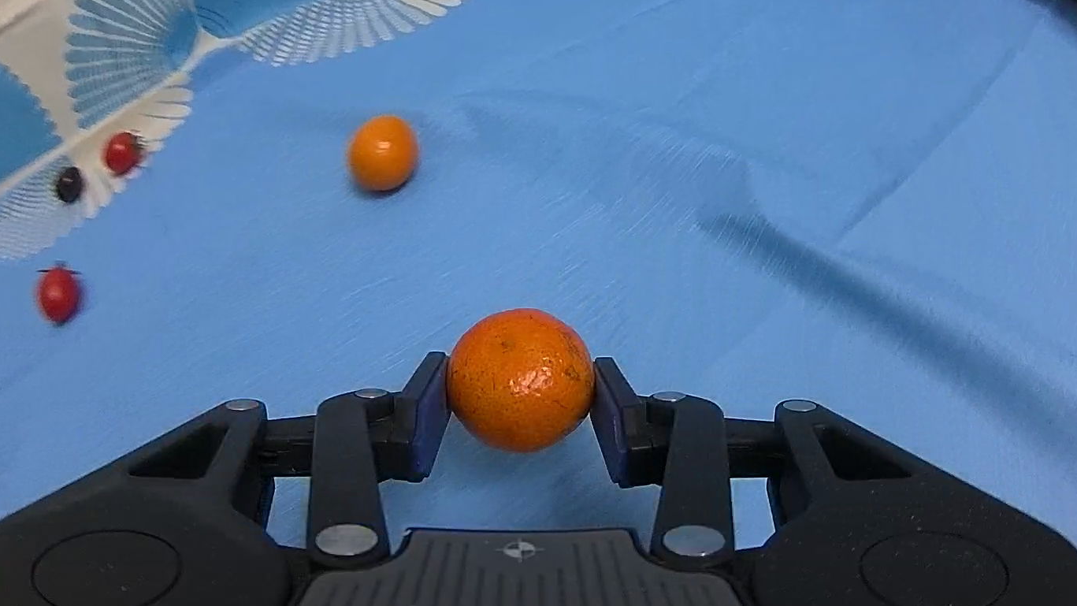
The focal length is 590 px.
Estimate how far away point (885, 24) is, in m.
0.328
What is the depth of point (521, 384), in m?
0.121
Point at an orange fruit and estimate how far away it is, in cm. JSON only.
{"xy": [520, 369], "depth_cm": 12.3}
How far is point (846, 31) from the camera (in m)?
0.326
